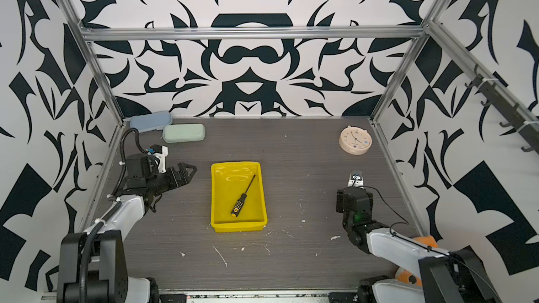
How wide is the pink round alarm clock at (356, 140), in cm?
14.0
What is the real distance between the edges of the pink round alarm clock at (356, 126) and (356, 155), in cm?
13.4
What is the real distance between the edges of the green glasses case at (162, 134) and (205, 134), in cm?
18.2
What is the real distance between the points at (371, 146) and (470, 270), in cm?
70.0
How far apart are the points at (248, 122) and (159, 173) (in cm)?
56.8
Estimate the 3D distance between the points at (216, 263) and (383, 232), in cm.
48.7
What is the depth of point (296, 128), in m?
1.180
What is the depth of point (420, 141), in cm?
99.2
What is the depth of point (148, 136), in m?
1.169
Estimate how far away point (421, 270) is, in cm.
46.4
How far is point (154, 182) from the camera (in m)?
0.766
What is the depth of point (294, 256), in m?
0.857
